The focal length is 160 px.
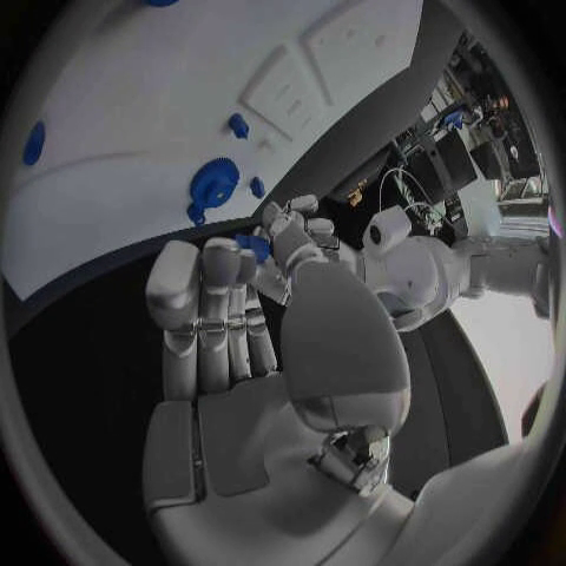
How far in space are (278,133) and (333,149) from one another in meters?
0.19

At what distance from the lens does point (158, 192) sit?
125mm

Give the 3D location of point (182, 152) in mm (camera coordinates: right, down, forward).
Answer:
(-87, -94, 109)

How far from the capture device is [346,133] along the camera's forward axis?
0.831 feet

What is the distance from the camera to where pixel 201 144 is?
11.6 cm

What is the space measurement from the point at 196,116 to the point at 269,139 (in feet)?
0.33

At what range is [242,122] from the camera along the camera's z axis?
11.3cm

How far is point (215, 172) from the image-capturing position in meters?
0.15

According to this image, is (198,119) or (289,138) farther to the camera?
(289,138)

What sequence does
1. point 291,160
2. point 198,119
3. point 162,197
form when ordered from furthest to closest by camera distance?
point 291,160, point 162,197, point 198,119

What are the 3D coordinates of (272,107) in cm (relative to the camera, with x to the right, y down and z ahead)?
(-0.6, -13.6, 11.9)

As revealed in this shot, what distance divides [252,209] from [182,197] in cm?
18.4

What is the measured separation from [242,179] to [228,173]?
55 mm

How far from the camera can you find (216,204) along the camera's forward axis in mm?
181

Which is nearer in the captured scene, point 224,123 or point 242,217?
point 224,123

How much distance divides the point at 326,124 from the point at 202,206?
206 millimetres

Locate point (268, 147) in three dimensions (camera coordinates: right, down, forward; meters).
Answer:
(-0.014, -0.141, 0.180)

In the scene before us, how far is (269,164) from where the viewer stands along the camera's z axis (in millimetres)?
217

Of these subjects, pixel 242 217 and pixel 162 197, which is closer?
pixel 162 197

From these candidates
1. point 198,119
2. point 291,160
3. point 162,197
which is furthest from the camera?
point 291,160

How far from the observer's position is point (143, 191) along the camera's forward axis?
0.11 meters

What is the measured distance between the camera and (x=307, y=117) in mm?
158

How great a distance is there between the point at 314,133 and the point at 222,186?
0.16 m
